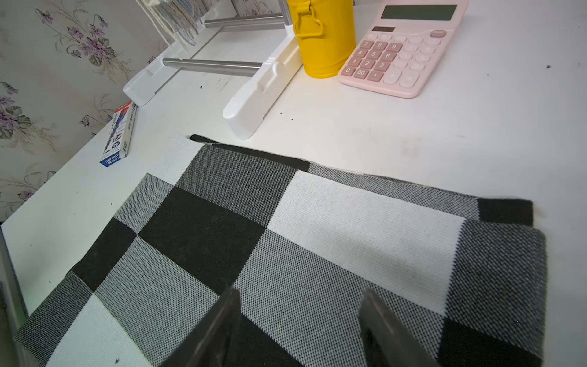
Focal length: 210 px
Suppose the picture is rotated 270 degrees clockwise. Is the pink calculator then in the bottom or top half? Top.
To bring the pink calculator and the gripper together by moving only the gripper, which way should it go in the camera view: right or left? Right.
